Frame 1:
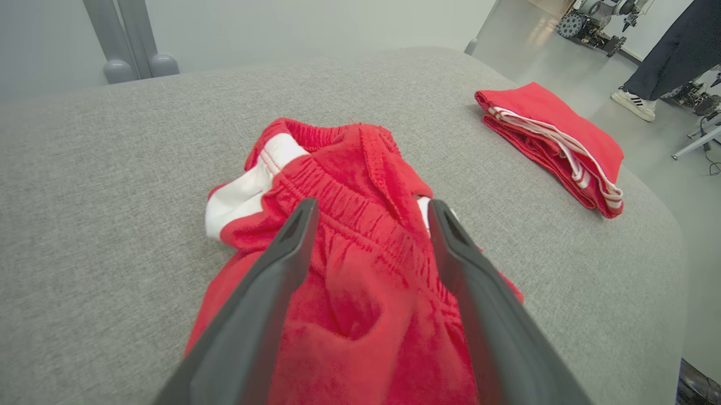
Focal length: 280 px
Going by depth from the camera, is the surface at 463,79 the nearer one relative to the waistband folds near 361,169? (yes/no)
No
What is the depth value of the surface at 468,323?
The distance between the lens and the surface at 468,323 is 6.9 cm.
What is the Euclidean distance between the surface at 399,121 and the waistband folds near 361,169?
Measured point to point, the surface at 399,121 and the waistband folds near 361,169 are 16.8 cm apart.
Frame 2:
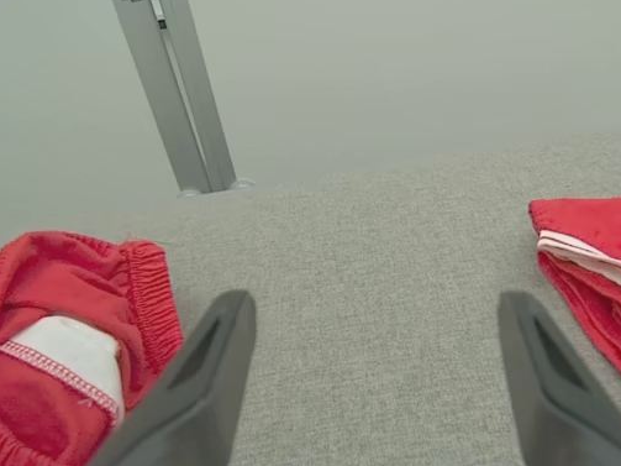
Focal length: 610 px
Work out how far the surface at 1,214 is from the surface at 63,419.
A string stretched from the surface at 1,214 to the surface at 63,419 would measure 67.6 cm.
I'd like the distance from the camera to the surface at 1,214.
The surface at 1,214 is at a depth of 81.0 cm.
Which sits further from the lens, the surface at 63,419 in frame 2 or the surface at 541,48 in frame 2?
Between the surface at 541,48 in frame 2 and the surface at 63,419 in frame 2, the more distant from the lens is the surface at 541,48 in frame 2.
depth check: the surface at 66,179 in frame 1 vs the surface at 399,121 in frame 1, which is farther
Comparing how far the surface at 66,179 in frame 1 and the surface at 399,121 in frame 1 are from the camera, the farther is the surface at 399,121 in frame 1.
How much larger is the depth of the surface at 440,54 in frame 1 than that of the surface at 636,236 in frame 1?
The depth of the surface at 440,54 in frame 1 minus the depth of the surface at 636,236 in frame 1 comes out to 18.0 cm.
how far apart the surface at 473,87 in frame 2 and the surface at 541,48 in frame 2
The surface at 473,87 in frame 2 and the surface at 541,48 in frame 2 sit about 8.7 cm from each other.
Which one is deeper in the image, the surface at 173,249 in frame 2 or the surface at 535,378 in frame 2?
As for the surface at 535,378 in frame 2 and the surface at 173,249 in frame 2, the farther away is the surface at 173,249 in frame 2.
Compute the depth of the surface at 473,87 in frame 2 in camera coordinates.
Measured from the camera, the surface at 473,87 in frame 2 is 71.8 cm away.
